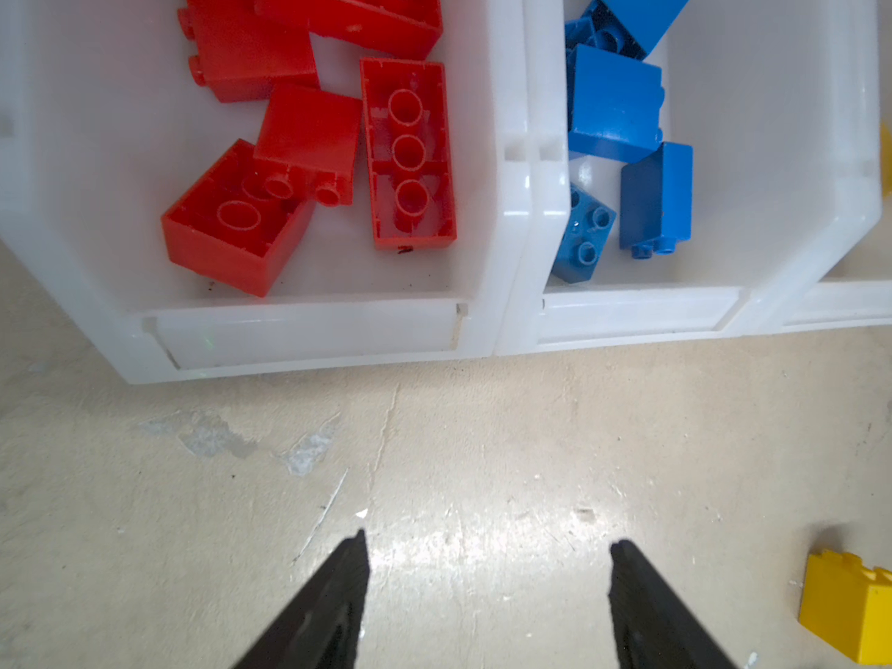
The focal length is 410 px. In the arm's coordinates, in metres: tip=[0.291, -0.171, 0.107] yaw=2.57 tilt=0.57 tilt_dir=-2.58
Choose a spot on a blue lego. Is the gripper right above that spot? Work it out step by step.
Blue lego: at (654, 181)
Where the gripper would land: (433, 463)
Error right in the picture ~ 0.092 m
Error up in the picture ~ 0.117 m
Picture right, in the arm's axes = (cos(yaw), sin(yaw)) = (cos(2.57), sin(2.57)) = (-0.841, 0.541)
Picture up, in the arm's axes = (-sin(yaw), cos(yaw)) = (-0.541, -0.841)
Move = error right * picture right + error up * picture up = 0.092 * (-0.841, 0.541) + 0.117 * (-0.541, -0.841) = (-0.141, -0.049) m
Target = tip + move = (0.291, -0.171) + (-0.141, -0.049) = (0.150, -0.220) m
Distance to move = sqrt((-0.141)**2 + (-0.049)**2) = 0.149 m
Lined up (within 0.02 m)? 0.149 >= 0.02, so no
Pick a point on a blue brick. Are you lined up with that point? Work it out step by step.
Blue brick: at (614, 87)
Where the gripper would land: (433, 463)
Error right in the picture ~ 0.064 m
Error up in the picture ~ 0.145 m
Picture right, in the arm's axes = (cos(yaw), sin(yaw)) = (cos(2.57), sin(2.57)) = (-0.841, 0.541)
Picture up, in the arm's axes = (-sin(yaw), cos(yaw)) = (-0.541, -0.841)
Move = error right * picture right + error up * picture up = 0.064 * (-0.841, 0.541) + 0.145 * (-0.541, -0.841) = (-0.132, -0.087) m
Target = tip + move = (0.291, -0.171) + (-0.132, -0.087) = (0.159, -0.258) m
Distance to move = sqrt((-0.132)**2 + (-0.087)**2) = 0.158 m
Lined up (within 0.02 m)? 0.158 >= 0.02, so no
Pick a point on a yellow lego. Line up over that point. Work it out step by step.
Yellow lego: at (854, 608)
Where the gripper would land: (433, 463)
Error right in the picture ~ 0.221 m
Error up in the picture ~ -0.080 m
Picture right, in the arm's axes = (cos(yaw), sin(yaw)) = (cos(2.57), sin(2.57)) = (-0.841, 0.541)
Picture up, in the arm's axes = (-sin(yaw), cos(yaw)) = (-0.541, -0.841)
Move = error right * picture right + error up * picture up = 0.221 * (-0.841, 0.541) + (-0.080) * (-0.541, -0.841) = (-0.143, 0.187) m
Target = tip + move = (0.291, -0.171) + (-0.143, 0.187) = (0.148, 0.016) m
Distance to move = sqrt((-0.143)**2 + 0.187**2) = 0.235 m
Lined up before moving (within 0.02 m)? 0.235 >= 0.02, so no
